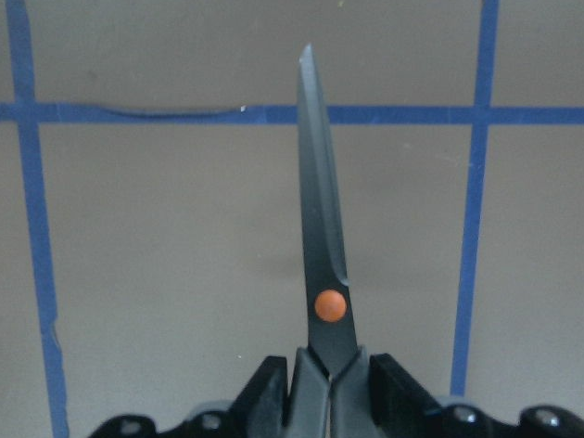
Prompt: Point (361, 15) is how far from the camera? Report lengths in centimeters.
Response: 22.6cm

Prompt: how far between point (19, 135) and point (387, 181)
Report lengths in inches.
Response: 7.7in

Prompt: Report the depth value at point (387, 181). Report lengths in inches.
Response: 9.6in

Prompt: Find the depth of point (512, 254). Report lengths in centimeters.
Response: 26.3cm

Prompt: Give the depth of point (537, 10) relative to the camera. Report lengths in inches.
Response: 9.3in

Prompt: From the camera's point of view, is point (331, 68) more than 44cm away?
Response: nope

